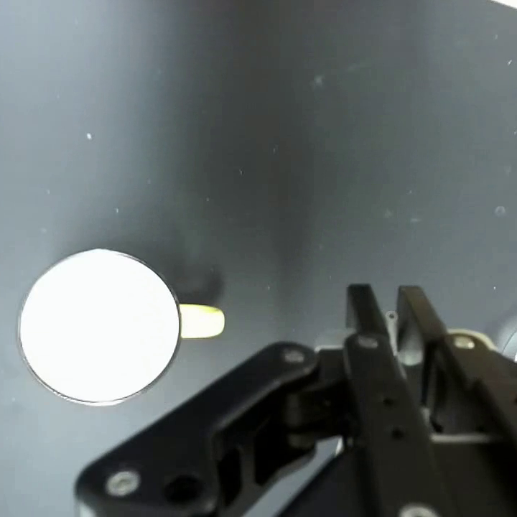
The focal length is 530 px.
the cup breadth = 0.093 m
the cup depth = 0.324 m
